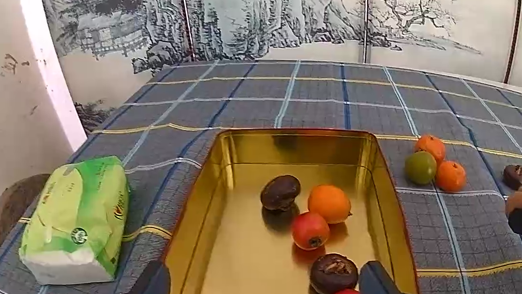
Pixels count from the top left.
Input: Standing equally far from each, which of the green tissue pack or the green fruit near x=421, y=164 would call for the shorter focal length to fill the shot?
Output: the green tissue pack
Input: If the image is read out row by row starting from the top, is the green tissue pack reached before the green fruit near x=421, y=164?
Output: no
Input: If this image loads line by line from the top down, which of the small red fruit near x=308, y=227 or the green fruit near x=421, y=164 appears on screen first?
Output: the green fruit
Input: Suppose the green tissue pack was accidentally set down in the green fruit near x=421, y=164's spot. To return it, should it go right or left in this view?
Output: left
Input: Someone facing the camera is told to glance toward the green fruit near x=421, y=164. With 12 o'clock straight ahead, should they glance nearer 3 o'clock or 9 o'clock?
Output: 9 o'clock
Input: For an observer opposite the camera and looking at it, does the small red fruit near x=308, y=227 appear to the right of the green tissue pack?
Output: no
